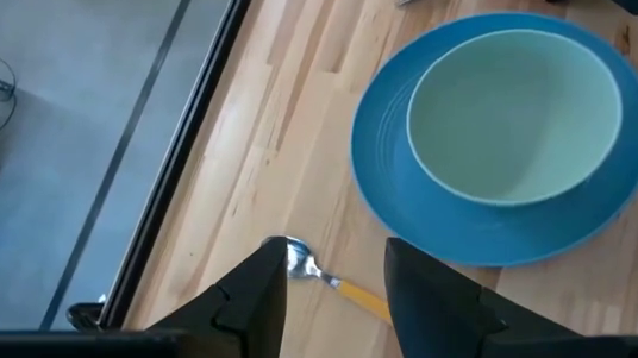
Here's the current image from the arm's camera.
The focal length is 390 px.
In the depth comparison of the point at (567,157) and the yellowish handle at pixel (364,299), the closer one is the point at (567,157).
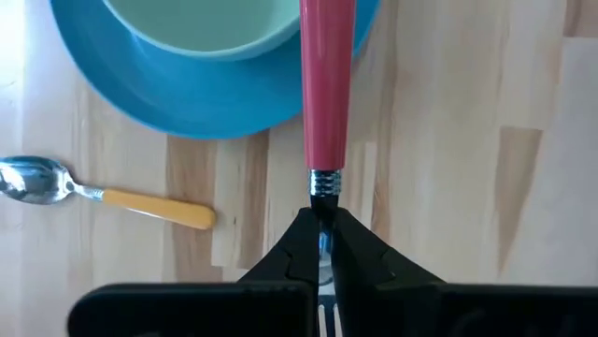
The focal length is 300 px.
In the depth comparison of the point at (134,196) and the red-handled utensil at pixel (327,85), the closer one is the red-handled utensil at pixel (327,85).
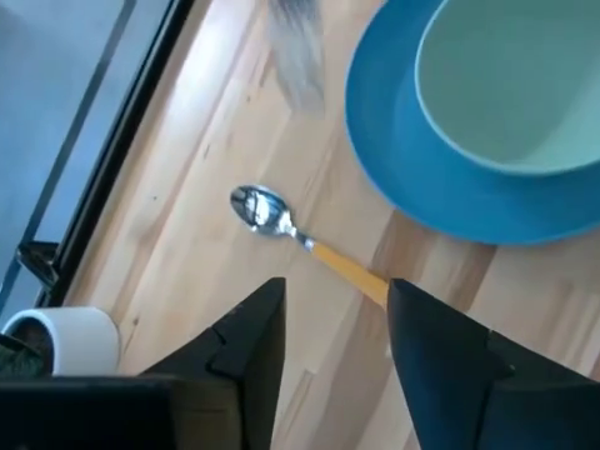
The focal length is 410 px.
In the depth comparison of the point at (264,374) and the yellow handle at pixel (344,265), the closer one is the point at (264,374).
